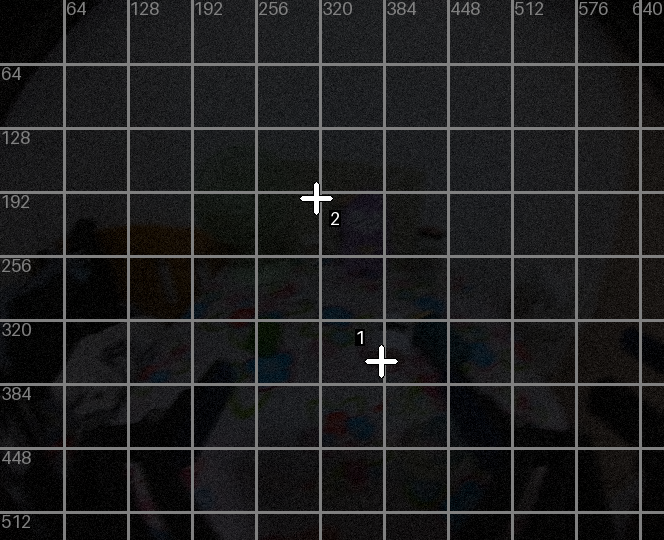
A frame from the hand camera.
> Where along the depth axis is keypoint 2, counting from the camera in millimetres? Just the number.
678
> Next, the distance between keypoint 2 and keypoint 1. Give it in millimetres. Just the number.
487
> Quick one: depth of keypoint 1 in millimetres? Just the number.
382
